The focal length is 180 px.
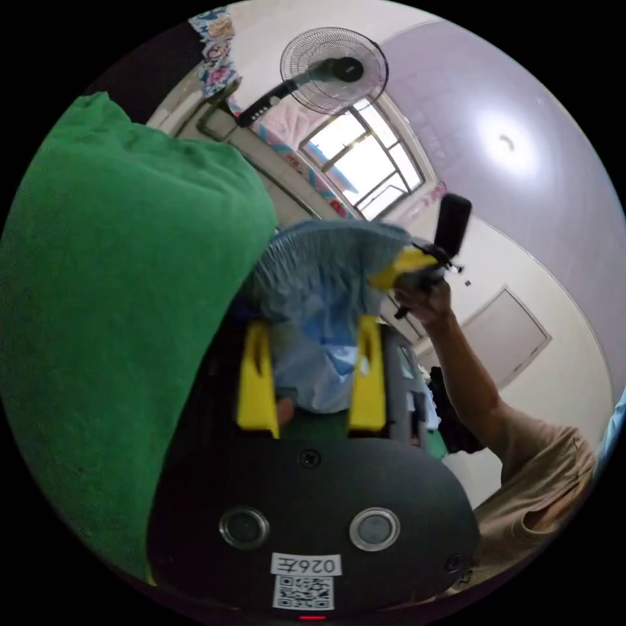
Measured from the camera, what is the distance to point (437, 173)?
2.56 meters

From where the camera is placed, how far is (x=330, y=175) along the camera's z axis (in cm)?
265.8

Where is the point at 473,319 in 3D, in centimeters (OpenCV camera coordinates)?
(255.5, -0.3, 233.0)

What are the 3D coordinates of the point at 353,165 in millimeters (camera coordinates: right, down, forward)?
(685, -2762, 2574)

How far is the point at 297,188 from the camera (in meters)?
1.01

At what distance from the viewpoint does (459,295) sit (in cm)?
258.9

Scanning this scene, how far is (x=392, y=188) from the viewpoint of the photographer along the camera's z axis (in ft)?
9.75

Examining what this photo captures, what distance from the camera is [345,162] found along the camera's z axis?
99.15 inches

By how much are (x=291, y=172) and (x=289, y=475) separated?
1.31m

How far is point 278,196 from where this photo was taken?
3.352ft

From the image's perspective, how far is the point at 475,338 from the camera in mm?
2226

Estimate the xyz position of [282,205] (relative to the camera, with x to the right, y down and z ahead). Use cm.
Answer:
(-22.2, -75.5, 106.9)

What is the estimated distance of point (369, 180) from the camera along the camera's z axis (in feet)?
9.29
